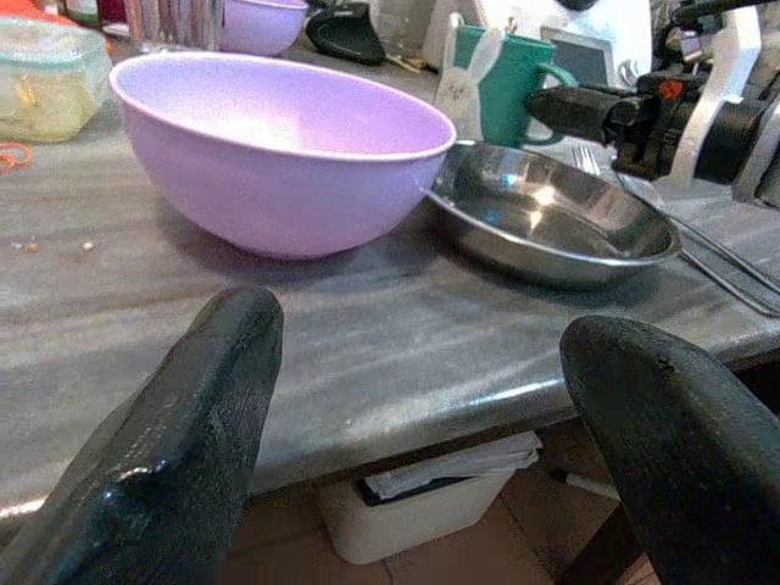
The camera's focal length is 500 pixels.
The estimated width of the lilac bowl is 0.117 m.
The z-distance from the camera to the lilac bowl is 0.161 m.
